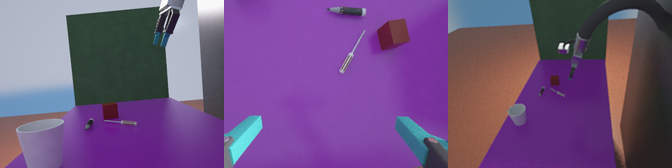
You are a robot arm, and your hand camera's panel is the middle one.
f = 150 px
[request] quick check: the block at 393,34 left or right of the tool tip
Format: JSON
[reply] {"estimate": "right"}
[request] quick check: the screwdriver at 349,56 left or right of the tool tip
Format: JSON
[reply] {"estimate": "right"}
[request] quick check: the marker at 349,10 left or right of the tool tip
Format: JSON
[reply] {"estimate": "right"}
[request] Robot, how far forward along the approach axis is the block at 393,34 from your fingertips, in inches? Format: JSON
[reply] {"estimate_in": 9.9}
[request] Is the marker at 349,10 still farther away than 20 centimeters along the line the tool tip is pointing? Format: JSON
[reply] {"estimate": true}
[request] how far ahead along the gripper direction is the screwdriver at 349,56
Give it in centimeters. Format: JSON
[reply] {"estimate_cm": 25.9}
